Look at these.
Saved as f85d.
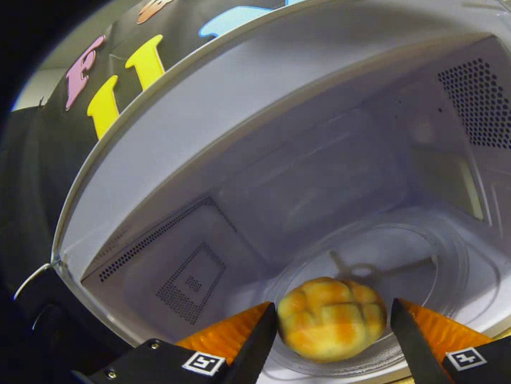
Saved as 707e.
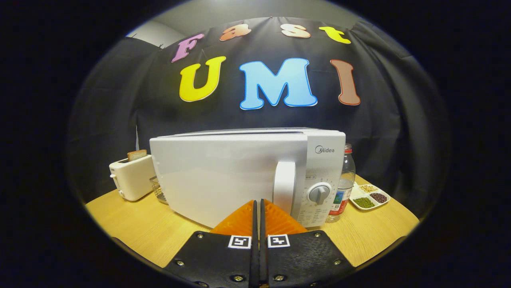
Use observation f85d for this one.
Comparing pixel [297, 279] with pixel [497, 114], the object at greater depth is pixel [297, 279].
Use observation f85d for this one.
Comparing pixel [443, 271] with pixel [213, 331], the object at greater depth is pixel [443, 271].
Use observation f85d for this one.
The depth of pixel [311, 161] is 28.9 cm.
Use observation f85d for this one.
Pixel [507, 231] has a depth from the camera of 8.9 cm.
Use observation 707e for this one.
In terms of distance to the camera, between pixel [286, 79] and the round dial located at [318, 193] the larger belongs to pixel [286, 79].
